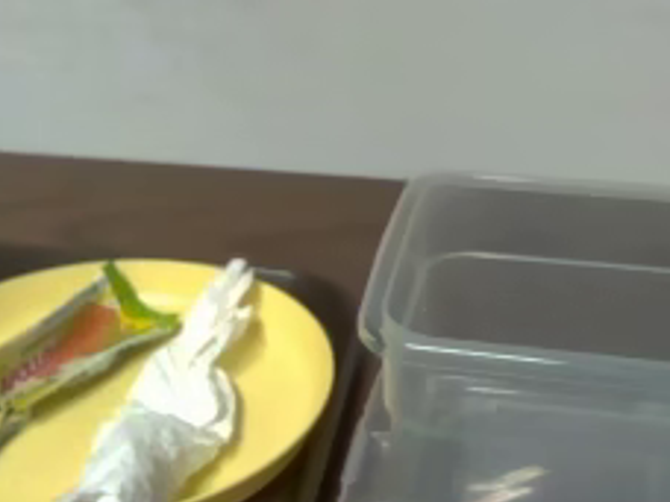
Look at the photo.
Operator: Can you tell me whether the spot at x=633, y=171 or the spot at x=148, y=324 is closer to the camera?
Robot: The spot at x=148, y=324, it seems.
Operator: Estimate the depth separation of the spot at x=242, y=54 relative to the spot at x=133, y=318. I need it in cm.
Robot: The spot at x=242, y=54 sits 16.5 cm further back.
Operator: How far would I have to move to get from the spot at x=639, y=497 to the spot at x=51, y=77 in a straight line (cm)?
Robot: It comes to 45.9 cm.
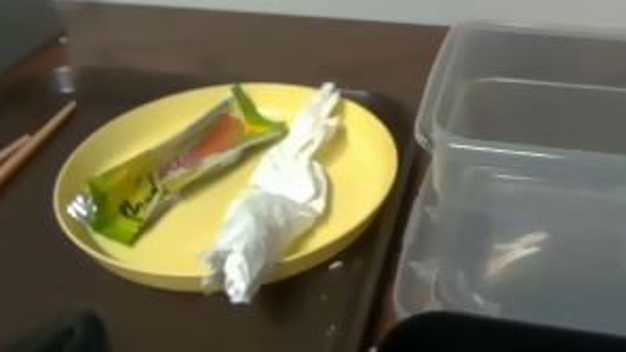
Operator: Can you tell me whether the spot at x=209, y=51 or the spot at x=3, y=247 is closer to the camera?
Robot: The spot at x=3, y=247, it seems.
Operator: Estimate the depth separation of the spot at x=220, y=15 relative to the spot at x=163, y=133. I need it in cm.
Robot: The spot at x=220, y=15 sits 18.4 cm further back.
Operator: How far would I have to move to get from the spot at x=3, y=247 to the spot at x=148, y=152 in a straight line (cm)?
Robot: It comes to 8.5 cm.
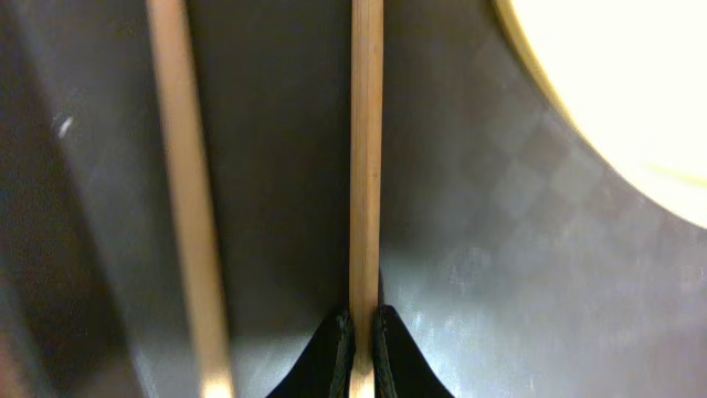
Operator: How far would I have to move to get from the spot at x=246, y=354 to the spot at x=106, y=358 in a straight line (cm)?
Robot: It comes to 3.4 cm.
